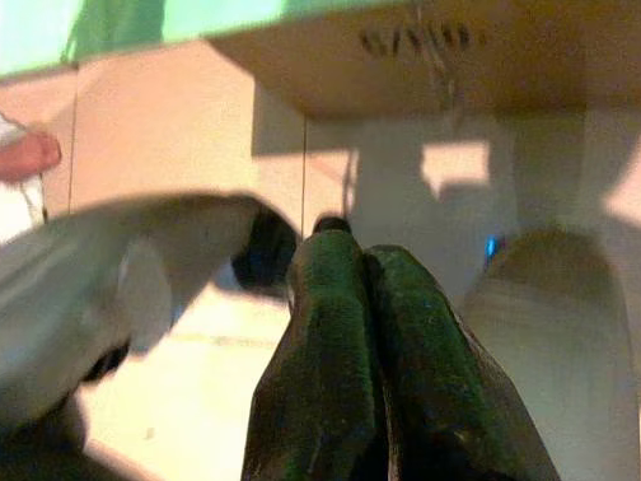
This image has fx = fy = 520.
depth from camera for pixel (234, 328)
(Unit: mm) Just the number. 797
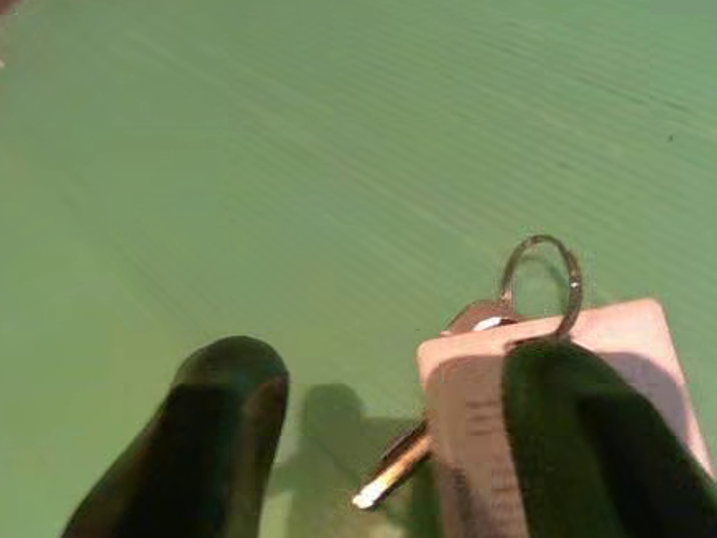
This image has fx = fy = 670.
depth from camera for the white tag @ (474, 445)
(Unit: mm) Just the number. 118
